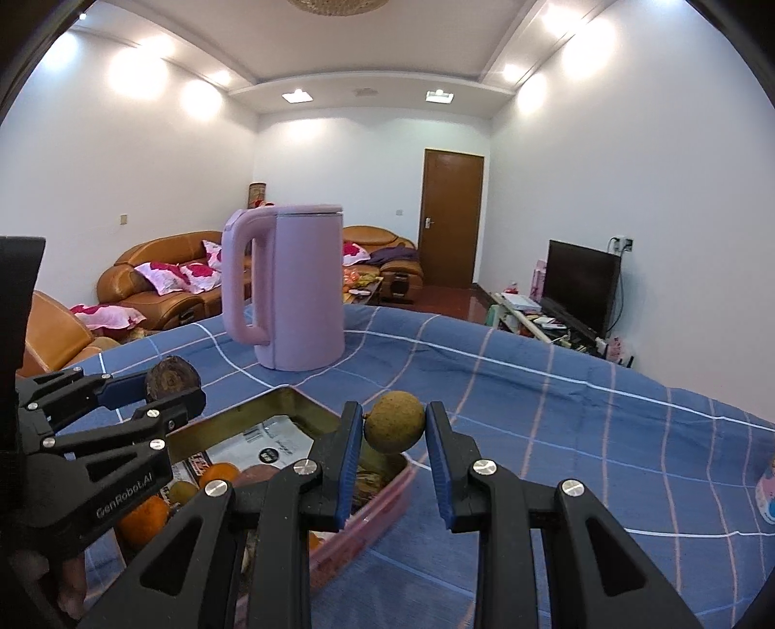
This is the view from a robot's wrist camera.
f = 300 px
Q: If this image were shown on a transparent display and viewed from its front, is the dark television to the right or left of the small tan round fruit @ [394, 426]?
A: right
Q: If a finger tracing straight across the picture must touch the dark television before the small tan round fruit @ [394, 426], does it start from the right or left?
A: right
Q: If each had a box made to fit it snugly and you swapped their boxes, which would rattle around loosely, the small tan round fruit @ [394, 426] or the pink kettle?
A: the small tan round fruit
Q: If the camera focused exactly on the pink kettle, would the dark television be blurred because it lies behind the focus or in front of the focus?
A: behind the focus
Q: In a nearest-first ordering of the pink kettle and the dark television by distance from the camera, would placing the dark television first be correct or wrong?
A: wrong
